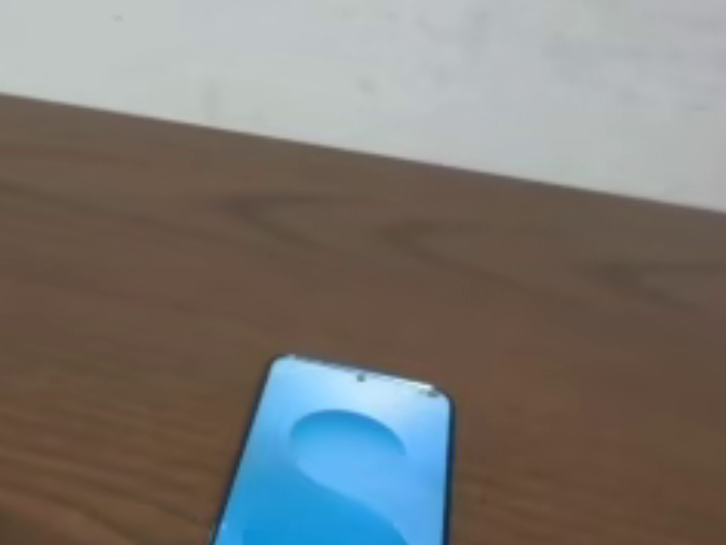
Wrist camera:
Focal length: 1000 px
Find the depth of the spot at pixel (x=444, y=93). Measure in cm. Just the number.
60.3
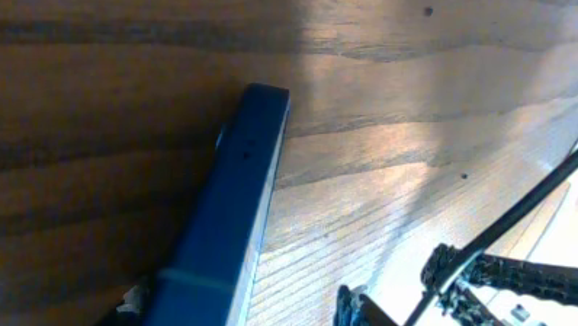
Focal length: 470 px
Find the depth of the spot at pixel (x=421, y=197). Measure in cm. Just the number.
17.7
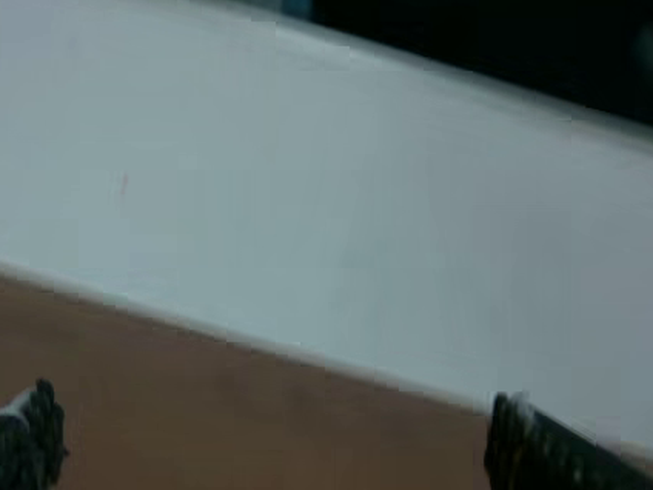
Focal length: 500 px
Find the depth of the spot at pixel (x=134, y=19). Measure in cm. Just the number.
52.8
